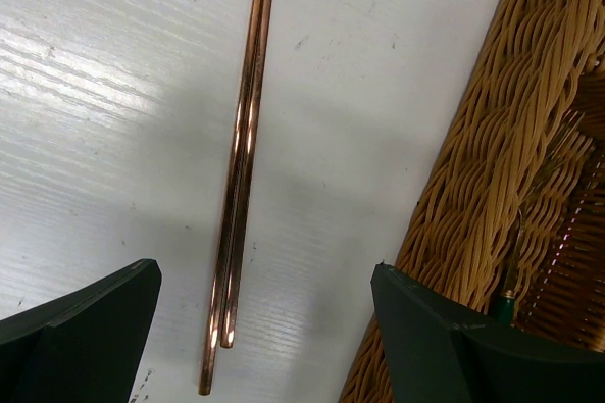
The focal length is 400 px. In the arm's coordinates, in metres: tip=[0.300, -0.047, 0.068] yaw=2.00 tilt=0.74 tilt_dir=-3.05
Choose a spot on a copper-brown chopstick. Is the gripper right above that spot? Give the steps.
Copper-brown chopstick: pixel (220, 281)
Where the gripper would land: (235, 238)
Gap right in the image ≈ -0.007 m
Gap up in the image ≈ -0.023 m
Image right, in the arm's axes = (cos(yaw), sin(yaw)) = (cos(2.00), sin(2.00)) = (-0.416, 0.909)
Image up, in the arm's axes = (-sin(yaw), cos(yaw)) = (-0.909, -0.416)
Move = gap right · image right + gap up · image up = -0.007 · (-0.416, 0.909) + (-0.023) · (-0.909, -0.416) = (0.024, 0.003) m
Goal = tip + move = (0.300, -0.047) + (0.024, 0.003) = (0.324, -0.044) m
Length of the move = √(0.024² + 0.003²) = 0.024 m
Lined up (within 0.02 m)? 0.024 ≥ 0.02, so no
